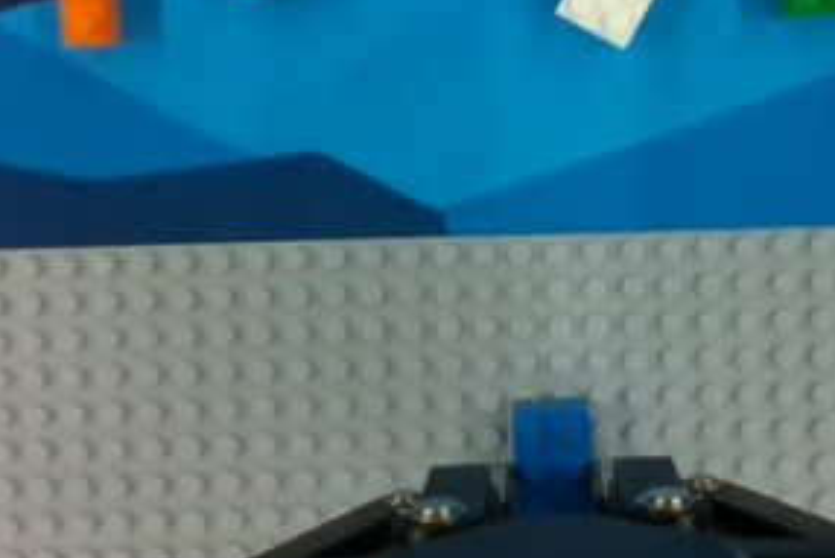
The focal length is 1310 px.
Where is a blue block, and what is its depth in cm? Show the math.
Pixel: (550, 433)
Edges: (514, 458), (590, 455)
Apparent size = sqrt((590 - 514)^2 + (458 - 455)^2) = 76 px
Actual size: about 1.6 cm
Distance from the camera = focal length * actual size / apparent size = 1310 * 1.6 / 76 = 27.6 cm
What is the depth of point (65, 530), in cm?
28.8
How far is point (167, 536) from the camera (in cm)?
28.8
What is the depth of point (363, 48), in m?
0.280
